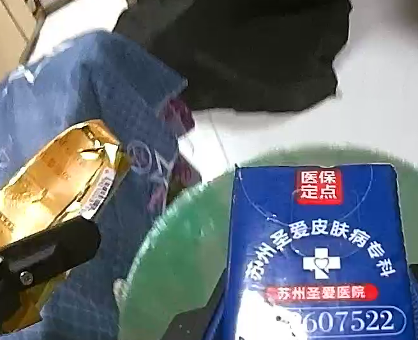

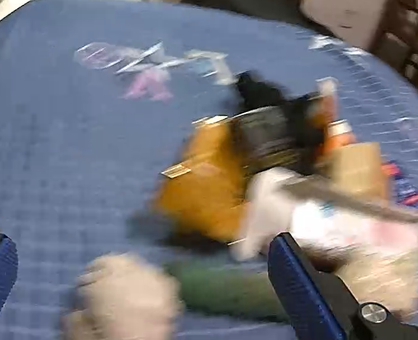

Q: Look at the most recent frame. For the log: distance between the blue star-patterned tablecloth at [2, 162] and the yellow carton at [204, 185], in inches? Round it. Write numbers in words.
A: Five inches.
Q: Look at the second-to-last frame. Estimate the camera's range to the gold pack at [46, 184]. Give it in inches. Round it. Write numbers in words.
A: Six inches.
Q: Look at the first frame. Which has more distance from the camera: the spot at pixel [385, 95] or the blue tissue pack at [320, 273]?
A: The spot at pixel [385, 95].
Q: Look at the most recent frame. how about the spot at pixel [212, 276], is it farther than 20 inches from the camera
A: No.
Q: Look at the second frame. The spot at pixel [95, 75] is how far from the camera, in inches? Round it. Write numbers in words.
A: Twelve inches.
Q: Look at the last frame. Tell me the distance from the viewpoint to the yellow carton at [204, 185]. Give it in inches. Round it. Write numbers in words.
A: Eight inches.
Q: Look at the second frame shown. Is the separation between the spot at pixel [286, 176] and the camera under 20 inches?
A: Yes.
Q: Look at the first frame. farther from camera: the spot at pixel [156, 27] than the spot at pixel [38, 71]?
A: Yes.
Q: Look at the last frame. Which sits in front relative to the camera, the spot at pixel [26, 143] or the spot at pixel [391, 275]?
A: The spot at pixel [391, 275].
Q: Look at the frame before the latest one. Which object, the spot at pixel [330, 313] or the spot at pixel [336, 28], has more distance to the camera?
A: The spot at pixel [336, 28].
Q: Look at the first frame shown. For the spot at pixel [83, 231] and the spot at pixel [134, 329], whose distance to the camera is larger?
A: The spot at pixel [134, 329].
